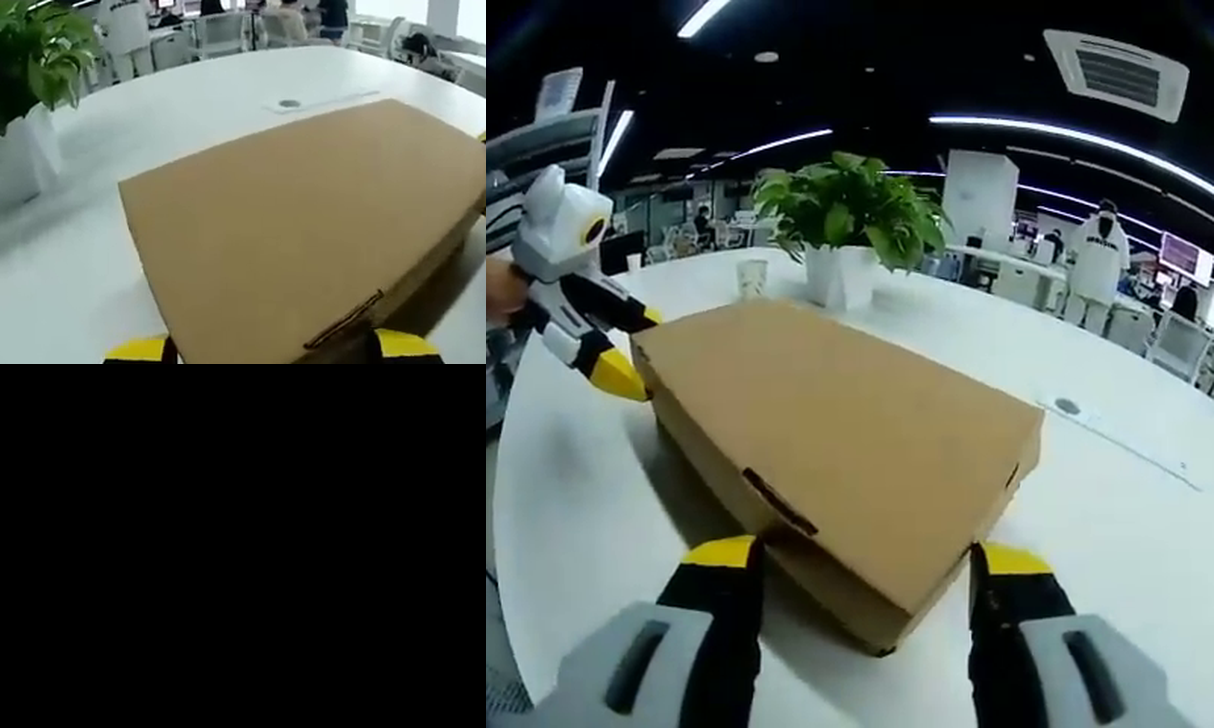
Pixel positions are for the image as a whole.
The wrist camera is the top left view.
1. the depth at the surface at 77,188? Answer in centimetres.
It's 35.3 centimetres away.
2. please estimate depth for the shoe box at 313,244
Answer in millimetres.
Somewhere near 116 millimetres.
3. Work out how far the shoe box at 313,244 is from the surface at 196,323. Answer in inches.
Approximately 2.3 inches.
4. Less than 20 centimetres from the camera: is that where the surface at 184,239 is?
Yes
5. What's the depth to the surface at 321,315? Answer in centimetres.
Its depth is about 8.9 centimetres.
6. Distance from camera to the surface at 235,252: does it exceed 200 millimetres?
No
